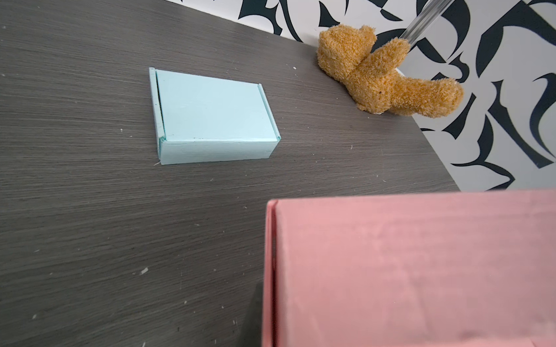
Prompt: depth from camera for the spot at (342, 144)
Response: Roughly 17.4 inches from the viewpoint.

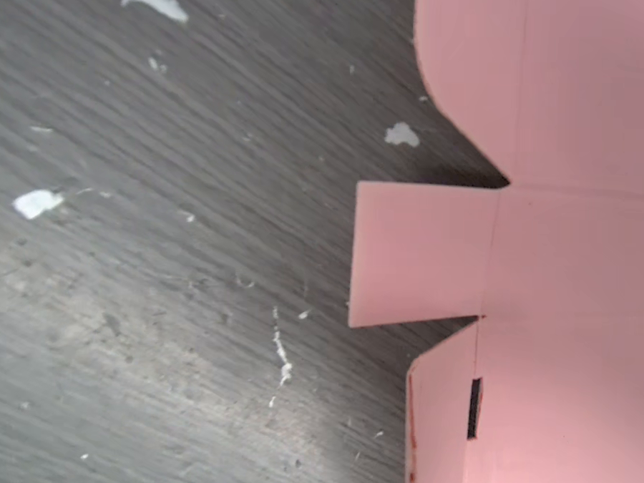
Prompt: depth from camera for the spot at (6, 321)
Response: Roughly 6.1 inches from the viewpoint.

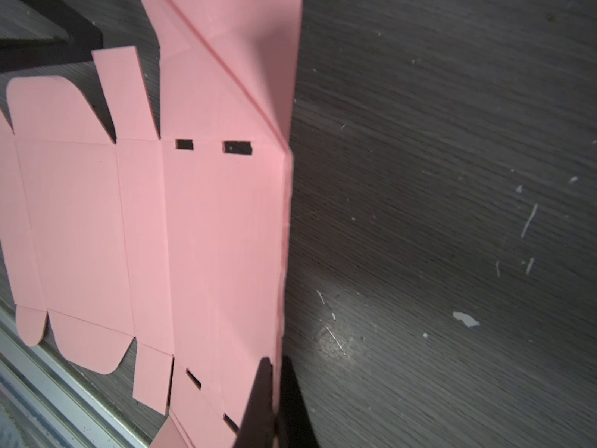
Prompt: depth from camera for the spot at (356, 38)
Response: Roughly 5.8 inches from the viewpoint.

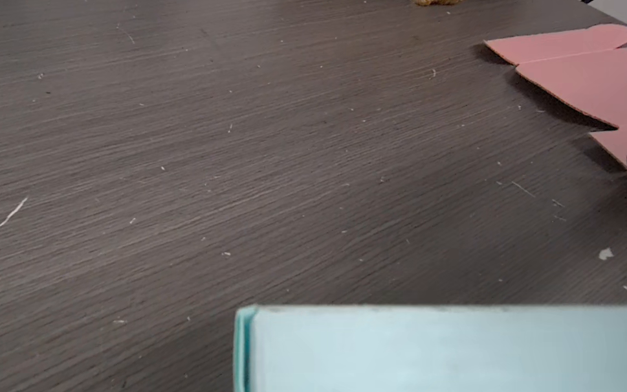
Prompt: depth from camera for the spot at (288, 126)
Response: Roughly 12.1 inches from the viewpoint.

